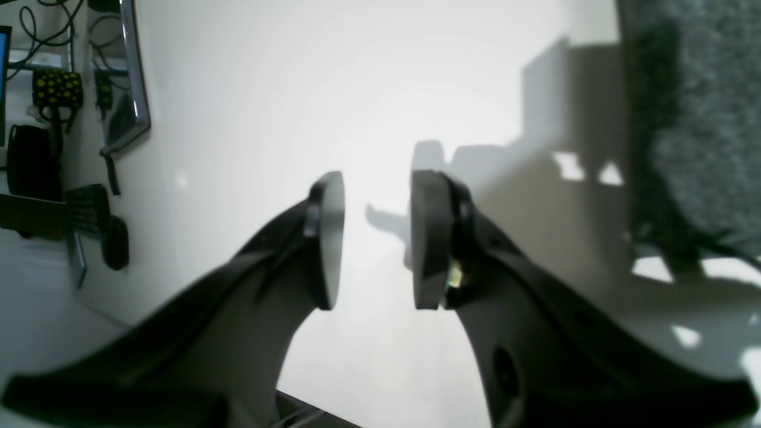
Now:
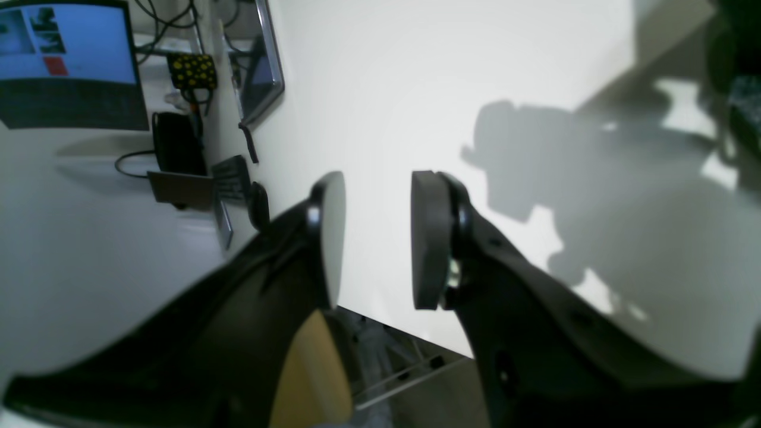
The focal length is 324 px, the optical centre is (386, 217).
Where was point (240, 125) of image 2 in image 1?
[102, 152]
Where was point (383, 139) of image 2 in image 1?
[231, 194]
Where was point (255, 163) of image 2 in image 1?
[117, 195]
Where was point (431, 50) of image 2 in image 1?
[264, 128]
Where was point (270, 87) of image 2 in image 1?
[133, 123]
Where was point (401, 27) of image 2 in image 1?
[244, 103]
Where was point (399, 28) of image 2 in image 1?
[243, 103]
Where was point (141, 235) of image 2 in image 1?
out of view
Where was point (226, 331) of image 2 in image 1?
on the gripper
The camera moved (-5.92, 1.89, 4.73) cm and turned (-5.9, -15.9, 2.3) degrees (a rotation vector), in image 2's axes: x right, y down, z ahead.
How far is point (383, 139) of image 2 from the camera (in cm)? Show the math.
Match in image 1: (231, 194)
Lens distortion: small
Corrected for the turn = (231, 194) rotated by (5.9, 15.9, -2.3) degrees = (328, 167)
Parallax in x = 328 - 383 = -55 px
Pixels from centre = 328 - 386 = -58 px
Depth = (focal length × move right - pixels from centre × move ahead) / parallax = (324 × (-5.92) - (-58) × 4.73) / (-55) = (-1918.08 - (-274.34)) / (-55) = -1643.74 / (-55) = 29.9 cm
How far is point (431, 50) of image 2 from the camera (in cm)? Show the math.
Match in image 1: (264, 128)
Lens distortion: small
Corrected for the turn = (264, 128) rotated by (5.9, 15.9, -2.3) degrees = (353, 101)
Parallax in x = 353 - 431 = -78 px
Pixels from centre = 353 - 386 = -33 px
Depth = (focal length × move right - pixels from centre × move ahead) / parallax = (324 × (-5.92) - (-33) × 4.73) / (-78) = (-1918.08 - (-156.09)) / (-78) = -1761.99 / (-78) = 22.6 cm
